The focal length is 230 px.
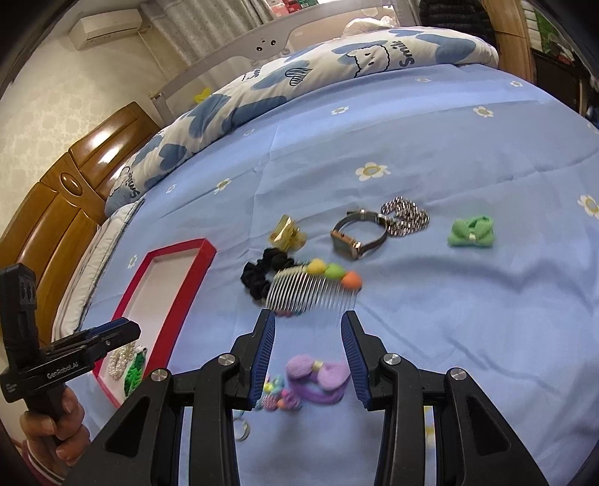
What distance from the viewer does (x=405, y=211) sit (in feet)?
0.773

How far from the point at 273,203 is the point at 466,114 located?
413 mm

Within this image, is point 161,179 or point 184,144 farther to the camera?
point 161,179

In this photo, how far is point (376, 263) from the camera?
8.29 inches

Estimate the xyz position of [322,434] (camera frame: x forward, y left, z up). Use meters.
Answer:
(0.130, -0.013, -0.128)

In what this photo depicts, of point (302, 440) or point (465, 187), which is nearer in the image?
point (302, 440)

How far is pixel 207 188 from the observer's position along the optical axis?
1.662ft

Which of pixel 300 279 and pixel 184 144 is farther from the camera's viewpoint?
pixel 184 144

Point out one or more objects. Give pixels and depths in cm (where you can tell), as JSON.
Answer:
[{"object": "bed sheet", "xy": [449, 318], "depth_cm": 14.7}, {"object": "purple hair tie", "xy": [318, 378]}]

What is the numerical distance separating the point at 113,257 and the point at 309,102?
0.839 metres

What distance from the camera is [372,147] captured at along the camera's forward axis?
332 mm

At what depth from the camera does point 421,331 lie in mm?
152

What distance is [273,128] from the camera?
1.921 feet

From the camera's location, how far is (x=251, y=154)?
1.695 ft

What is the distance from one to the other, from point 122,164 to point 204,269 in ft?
4.541

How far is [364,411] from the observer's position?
0.131 m

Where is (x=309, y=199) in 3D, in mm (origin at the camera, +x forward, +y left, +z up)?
(312, -7, 80)

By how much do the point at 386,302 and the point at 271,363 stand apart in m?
0.113
